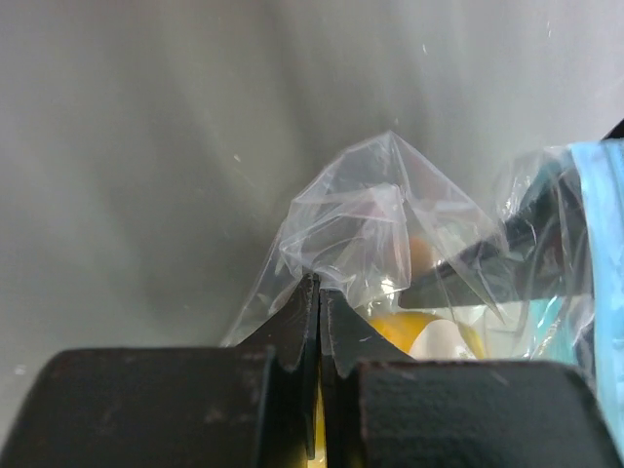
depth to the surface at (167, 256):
12.2 centimetres.
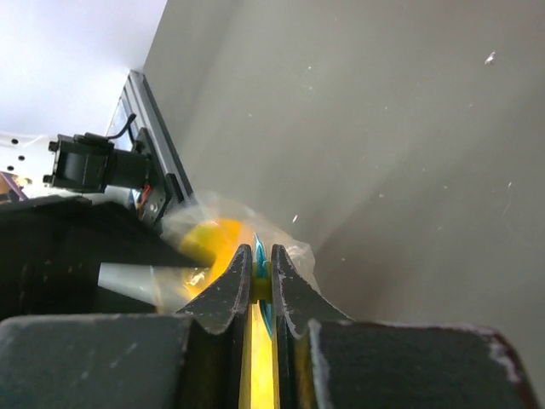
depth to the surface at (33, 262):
14.8 centimetres.
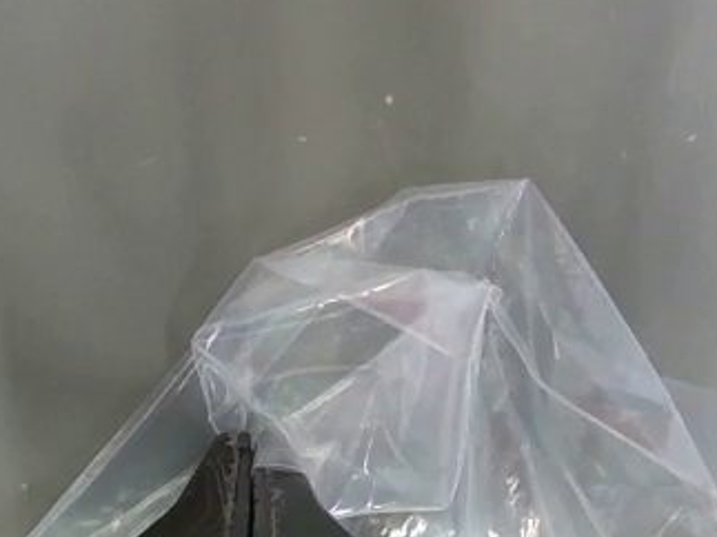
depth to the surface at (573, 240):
18.0 centimetres.
